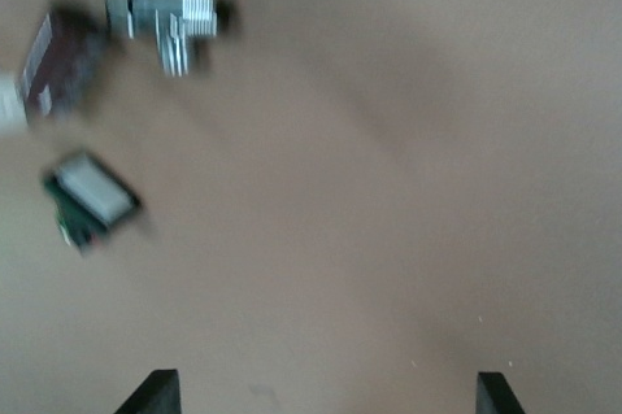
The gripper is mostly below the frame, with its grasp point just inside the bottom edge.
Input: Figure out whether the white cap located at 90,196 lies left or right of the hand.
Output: For the white cap located at 90,196, it's left.
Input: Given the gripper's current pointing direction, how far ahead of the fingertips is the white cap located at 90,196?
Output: Something like 141 mm.
